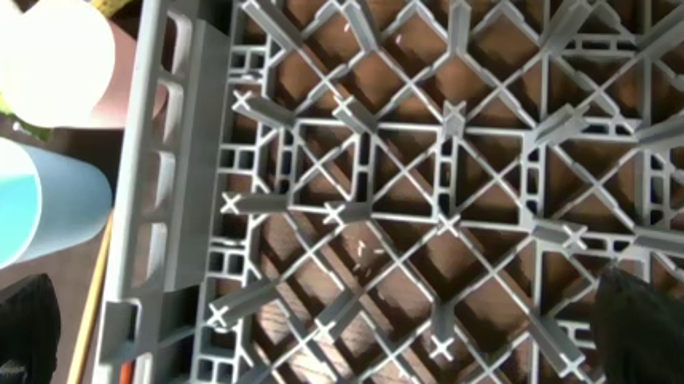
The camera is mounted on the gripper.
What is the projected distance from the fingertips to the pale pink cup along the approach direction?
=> ~21.2 cm
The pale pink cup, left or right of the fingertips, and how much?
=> Left: 15.4 cm
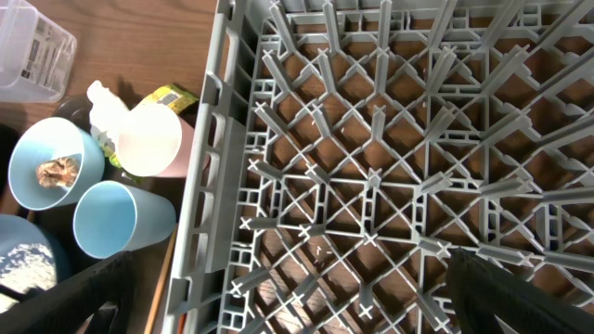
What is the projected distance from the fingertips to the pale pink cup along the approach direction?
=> ~21.4 cm
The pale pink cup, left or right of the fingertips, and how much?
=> Left: 14.4 cm
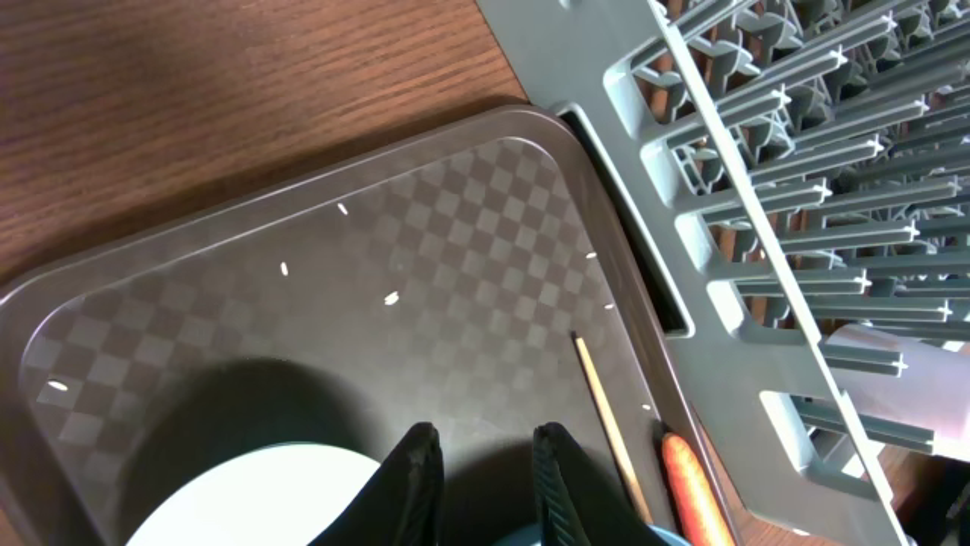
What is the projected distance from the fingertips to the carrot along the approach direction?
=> ~13.0 cm
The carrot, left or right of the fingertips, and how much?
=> Right: 13.0 cm
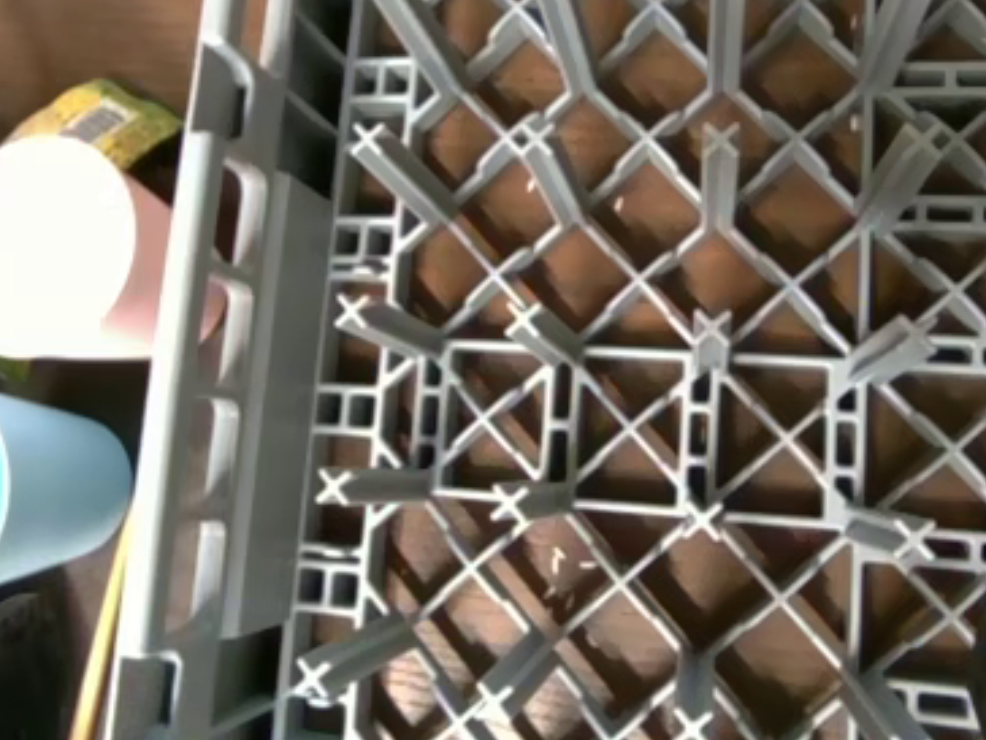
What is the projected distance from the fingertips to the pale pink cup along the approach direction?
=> ~20.8 cm
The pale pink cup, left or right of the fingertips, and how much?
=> Left: 16.2 cm
